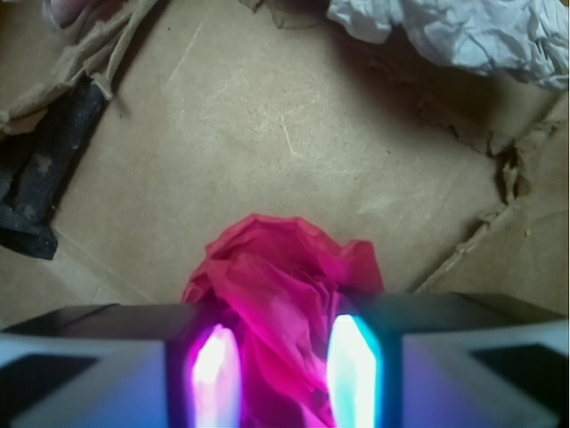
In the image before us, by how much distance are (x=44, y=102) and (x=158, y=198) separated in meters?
0.04

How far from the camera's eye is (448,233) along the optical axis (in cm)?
7.5

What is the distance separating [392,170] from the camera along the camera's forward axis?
76 mm

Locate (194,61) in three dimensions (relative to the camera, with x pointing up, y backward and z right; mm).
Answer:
(44, -81, -21)

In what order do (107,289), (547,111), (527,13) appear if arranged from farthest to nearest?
(107,289) → (547,111) → (527,13)

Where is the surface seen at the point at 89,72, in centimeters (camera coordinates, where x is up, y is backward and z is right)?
(3.9, -7.5, -4.9)

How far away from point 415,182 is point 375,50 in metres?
0.04

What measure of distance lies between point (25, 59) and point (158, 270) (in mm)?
84

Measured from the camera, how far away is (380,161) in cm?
7.6

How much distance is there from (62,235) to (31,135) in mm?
31

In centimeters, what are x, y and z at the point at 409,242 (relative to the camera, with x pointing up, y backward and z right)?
(-0.6, -7.7, 3.6)

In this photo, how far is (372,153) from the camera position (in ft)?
0.25

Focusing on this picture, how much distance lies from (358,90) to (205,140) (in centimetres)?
4.3

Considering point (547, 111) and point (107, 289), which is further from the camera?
point (107, 289)

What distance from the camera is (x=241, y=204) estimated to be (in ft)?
0.27

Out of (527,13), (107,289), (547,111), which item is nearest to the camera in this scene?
(527,13)

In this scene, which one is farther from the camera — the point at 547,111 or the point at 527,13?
the point at 547,111

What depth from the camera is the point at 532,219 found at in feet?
0.23

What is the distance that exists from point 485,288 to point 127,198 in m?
0.10

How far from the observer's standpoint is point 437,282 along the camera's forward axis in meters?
0.08

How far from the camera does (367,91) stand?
0.248 ft

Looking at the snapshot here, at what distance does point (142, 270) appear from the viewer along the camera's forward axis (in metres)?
0.09

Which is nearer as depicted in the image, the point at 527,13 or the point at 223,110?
the point at 527,13
